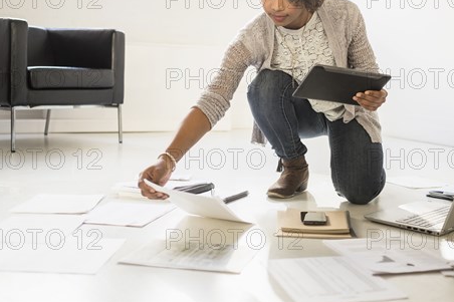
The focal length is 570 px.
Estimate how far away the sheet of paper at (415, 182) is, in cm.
239.1
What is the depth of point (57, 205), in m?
1.784
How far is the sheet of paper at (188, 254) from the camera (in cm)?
126.8
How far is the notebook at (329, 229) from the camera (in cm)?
149.8
